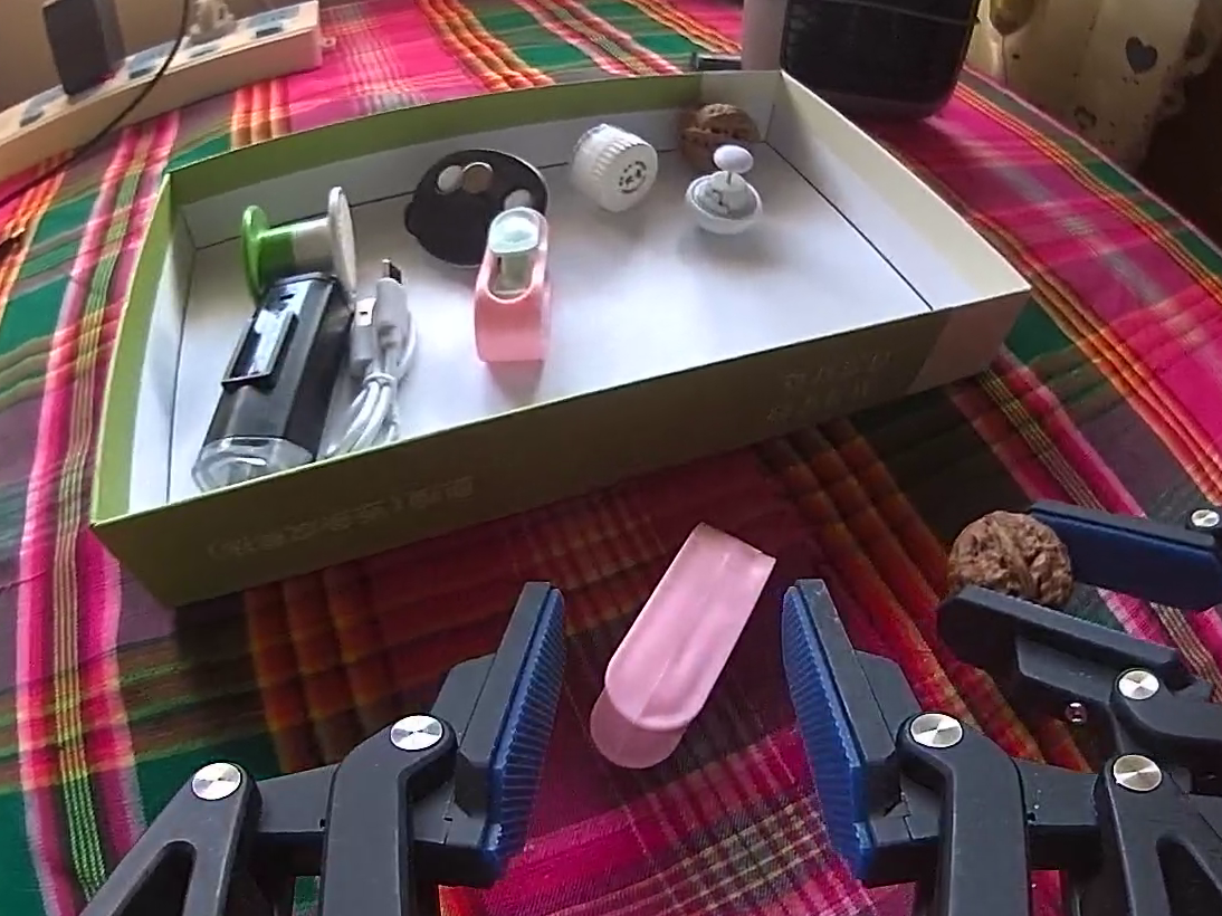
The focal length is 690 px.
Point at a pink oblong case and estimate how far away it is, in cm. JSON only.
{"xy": [680, 649], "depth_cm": 11.5}
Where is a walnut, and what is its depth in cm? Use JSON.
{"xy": [1010, 556], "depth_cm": 13.1}
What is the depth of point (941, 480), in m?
0.174
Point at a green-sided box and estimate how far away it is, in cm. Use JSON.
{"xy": [494, 493], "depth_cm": 14.2}
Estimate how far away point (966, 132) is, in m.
0.338
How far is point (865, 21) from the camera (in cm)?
27.2
